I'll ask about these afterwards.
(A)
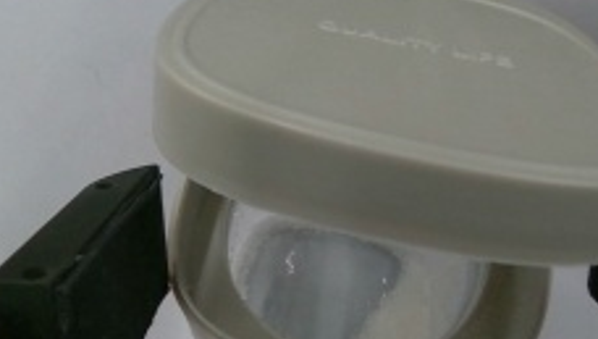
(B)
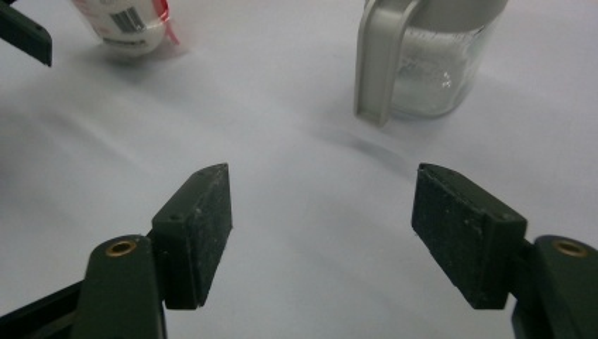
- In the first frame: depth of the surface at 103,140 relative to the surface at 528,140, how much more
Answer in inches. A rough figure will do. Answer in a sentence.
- The distance from the camera to the surface at 103,140 exceeds that to the surface at 528,140 by 6 inches.
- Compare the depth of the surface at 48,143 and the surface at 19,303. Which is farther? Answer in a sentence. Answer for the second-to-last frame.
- Seen from the camera, of the surface at 48,143 and the surface at 19,303 the further one is the surface at 48,143.
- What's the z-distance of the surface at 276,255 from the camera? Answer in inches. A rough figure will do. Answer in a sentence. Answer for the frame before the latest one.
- Along the camera's viewing axis, the surface at 276,255 is 8 inches out.
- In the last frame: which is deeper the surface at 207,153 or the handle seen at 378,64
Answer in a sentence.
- As for the surface at 207,153 and the handle seen at 378,64, the farther away is the surface at 207,153.
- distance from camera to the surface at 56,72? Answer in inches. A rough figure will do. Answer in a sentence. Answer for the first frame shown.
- Looking through the camera, the surface at 56,72 is about 10 inches away.
